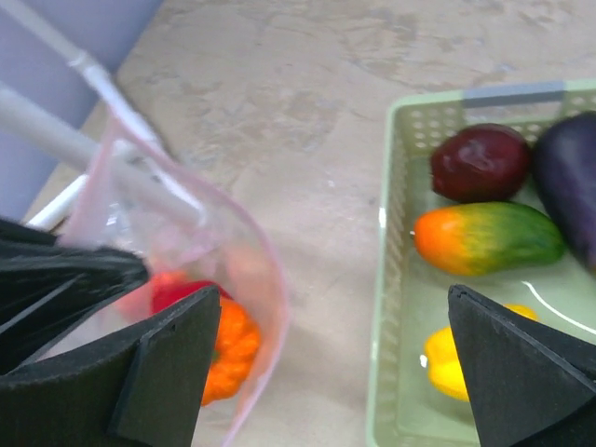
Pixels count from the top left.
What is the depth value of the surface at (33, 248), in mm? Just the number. 172
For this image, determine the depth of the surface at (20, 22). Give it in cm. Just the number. 55.9
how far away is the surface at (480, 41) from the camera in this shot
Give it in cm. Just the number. 44.6
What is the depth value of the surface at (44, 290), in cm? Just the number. 18.1
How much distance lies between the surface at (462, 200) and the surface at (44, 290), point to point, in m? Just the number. 0.306
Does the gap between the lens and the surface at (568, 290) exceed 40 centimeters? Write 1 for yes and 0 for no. 0
